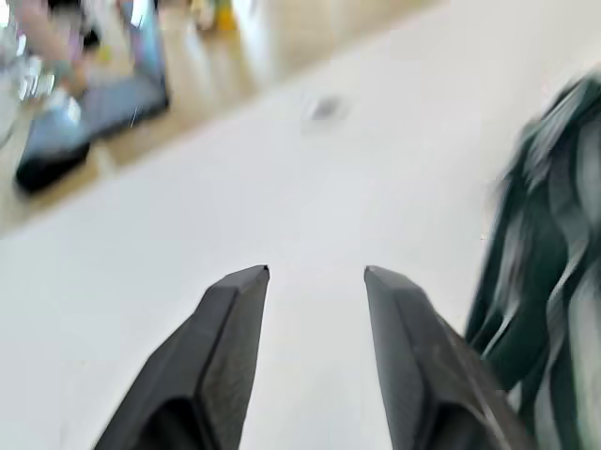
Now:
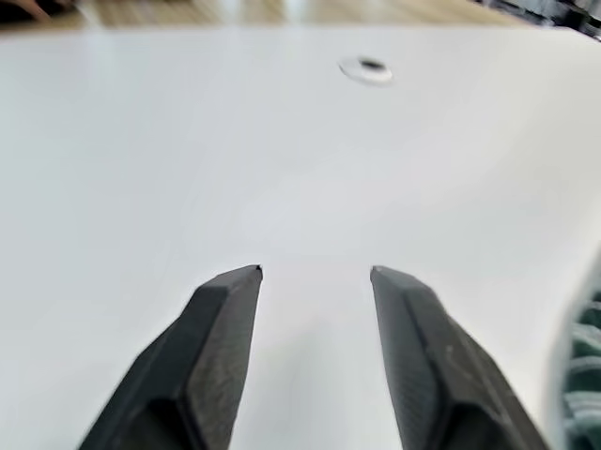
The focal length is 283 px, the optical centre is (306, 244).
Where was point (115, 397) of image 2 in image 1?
on the gripper
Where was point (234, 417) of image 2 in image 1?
on the gripper
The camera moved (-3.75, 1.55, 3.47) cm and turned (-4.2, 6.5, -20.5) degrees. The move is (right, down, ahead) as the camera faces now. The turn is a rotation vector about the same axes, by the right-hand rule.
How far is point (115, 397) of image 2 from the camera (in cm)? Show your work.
In image 1: it moves with the camera, so can't triangulate
Estimated depth ≈ 5.7 cm
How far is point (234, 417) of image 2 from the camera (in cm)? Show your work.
In image 1: it moves with the camera, so can't triangulate
Estimated depth ≈ 7.1 cm
